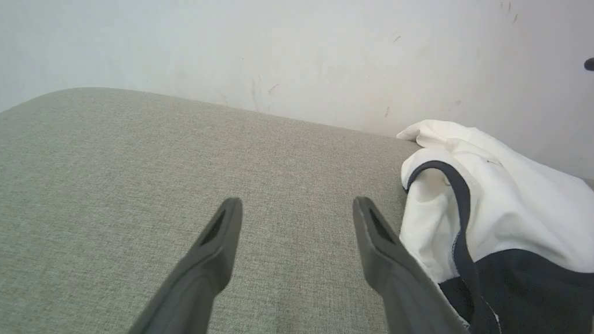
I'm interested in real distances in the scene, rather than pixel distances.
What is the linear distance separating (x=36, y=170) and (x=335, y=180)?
0.268 m

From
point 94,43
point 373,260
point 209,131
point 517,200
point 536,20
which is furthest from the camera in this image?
point 94,43

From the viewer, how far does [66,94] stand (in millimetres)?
388

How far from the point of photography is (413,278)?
0.069m

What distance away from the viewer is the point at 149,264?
0.611 feet

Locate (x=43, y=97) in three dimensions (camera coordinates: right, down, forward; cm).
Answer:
(-33.6, -9.3, 37.5)

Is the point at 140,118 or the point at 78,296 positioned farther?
the point at 140,118

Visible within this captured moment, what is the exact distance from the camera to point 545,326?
17.1 centimetres

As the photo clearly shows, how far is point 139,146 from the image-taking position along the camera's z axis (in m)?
0.294

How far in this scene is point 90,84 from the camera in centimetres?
58.0

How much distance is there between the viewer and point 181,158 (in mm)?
286

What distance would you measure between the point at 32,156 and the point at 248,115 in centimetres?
24.0

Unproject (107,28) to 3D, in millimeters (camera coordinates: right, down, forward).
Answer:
(-347, -253, 516)

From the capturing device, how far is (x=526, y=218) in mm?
183

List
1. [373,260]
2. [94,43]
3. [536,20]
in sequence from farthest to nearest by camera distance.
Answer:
[94,43]
[536,20]
[373,260]

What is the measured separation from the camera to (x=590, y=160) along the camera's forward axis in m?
0.565

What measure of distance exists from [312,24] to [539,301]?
473 millimetres

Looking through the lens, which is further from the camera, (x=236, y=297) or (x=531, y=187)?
(x=531, y=187)

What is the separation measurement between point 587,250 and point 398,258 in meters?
0.190

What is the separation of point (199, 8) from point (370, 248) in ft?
1.754

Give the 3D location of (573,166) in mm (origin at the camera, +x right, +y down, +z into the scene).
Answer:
(602, 0, 575)

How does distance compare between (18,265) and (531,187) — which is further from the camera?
(531,187)

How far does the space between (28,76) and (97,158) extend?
0.520m
